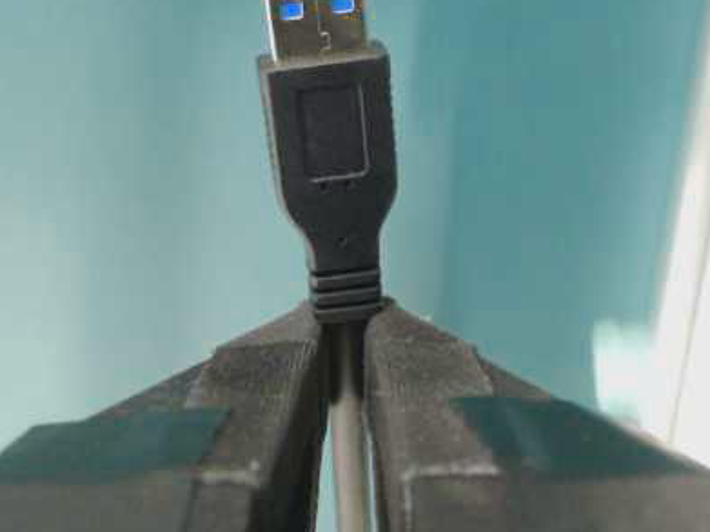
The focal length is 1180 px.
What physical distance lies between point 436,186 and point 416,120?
0.013 meters

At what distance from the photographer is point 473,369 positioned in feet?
0.394

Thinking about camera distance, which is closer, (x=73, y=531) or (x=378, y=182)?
(x=73, y=531)

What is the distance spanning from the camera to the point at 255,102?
206 millimetres

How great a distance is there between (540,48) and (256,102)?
0.162ft

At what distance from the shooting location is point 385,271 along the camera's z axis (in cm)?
21.8

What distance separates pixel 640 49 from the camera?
20.1 cm

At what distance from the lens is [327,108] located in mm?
150

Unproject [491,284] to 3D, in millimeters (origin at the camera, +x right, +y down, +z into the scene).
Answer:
(25, 3, 220)

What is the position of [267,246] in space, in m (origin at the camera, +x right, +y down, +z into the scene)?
(-0.016, -0.004, 0.217)

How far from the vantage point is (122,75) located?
0.203m

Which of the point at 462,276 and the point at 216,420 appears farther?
the point at 462,276

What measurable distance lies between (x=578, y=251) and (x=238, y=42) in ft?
0.236

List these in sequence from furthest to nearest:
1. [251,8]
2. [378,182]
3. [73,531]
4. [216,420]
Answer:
[251,8] → [378,182] → [216,420] → [73,531]

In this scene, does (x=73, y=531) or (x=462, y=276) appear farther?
(x=462, y=276)

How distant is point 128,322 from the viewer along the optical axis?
22.4cm

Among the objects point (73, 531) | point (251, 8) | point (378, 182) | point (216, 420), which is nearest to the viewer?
point (73, 531)

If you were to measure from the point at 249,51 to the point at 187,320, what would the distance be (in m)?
0.053

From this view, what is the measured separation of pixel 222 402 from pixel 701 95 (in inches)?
4.97

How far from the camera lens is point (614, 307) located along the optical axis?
0.727 ft

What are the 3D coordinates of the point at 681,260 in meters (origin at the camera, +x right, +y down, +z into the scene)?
(0.057, -0.001, 0.207)

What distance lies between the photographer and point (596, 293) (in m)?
0.220

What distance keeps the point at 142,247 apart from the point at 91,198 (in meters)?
0.013
